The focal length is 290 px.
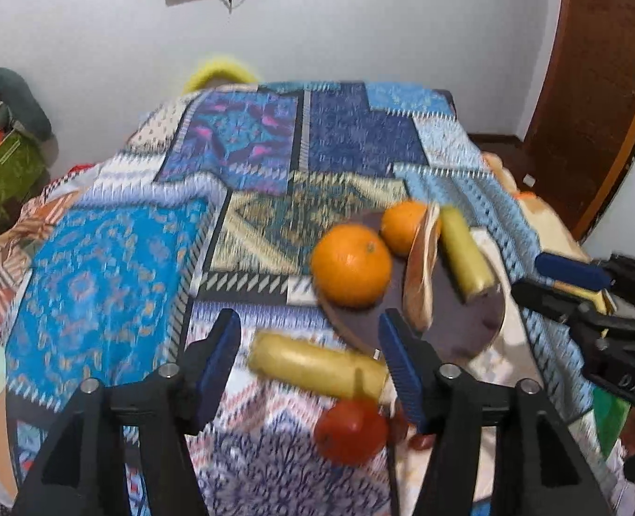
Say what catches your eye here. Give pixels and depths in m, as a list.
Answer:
- plate (465,323): 0.242 m

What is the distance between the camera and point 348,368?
0.634 feet

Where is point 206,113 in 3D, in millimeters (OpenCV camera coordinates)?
(-180, -233, 400)

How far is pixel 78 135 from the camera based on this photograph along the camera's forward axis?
36.37 inches

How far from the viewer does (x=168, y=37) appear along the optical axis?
0.788 meters

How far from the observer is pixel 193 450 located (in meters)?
0.161

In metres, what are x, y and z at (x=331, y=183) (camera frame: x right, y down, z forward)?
(0.019, -0.100, 0.380)

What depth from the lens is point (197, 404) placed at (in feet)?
0.216

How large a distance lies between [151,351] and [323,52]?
1305mm

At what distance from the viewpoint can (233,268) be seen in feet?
0.888

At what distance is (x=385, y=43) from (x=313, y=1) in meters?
0.407

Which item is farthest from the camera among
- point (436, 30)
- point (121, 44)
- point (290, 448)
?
point (436, 30)

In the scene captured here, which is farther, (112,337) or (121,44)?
(121,44)

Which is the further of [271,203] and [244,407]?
[271,203]

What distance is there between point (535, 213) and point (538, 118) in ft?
6.278

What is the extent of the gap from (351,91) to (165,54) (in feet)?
3.002

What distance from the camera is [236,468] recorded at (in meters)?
0.162

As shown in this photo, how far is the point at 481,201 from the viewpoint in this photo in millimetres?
362
